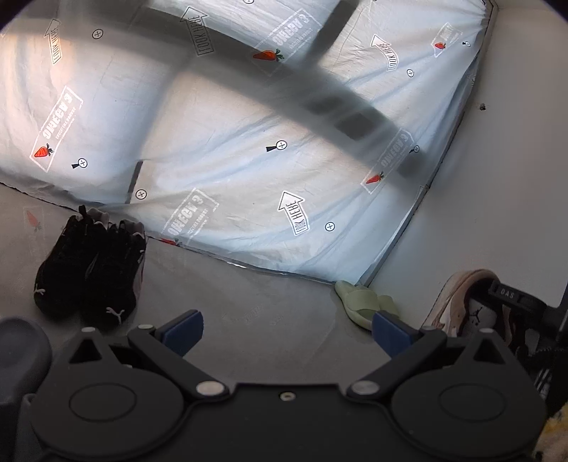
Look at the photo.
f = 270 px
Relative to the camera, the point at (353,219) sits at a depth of 78.1 centimeters.
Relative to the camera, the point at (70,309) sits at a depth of 26.7 centimeters.
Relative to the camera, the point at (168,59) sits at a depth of 43.2 centimeters.
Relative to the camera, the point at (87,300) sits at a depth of 28.1 centimeters.
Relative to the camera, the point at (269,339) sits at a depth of 48.9 centimeters.
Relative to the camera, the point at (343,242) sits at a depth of 82.7 centimeters.
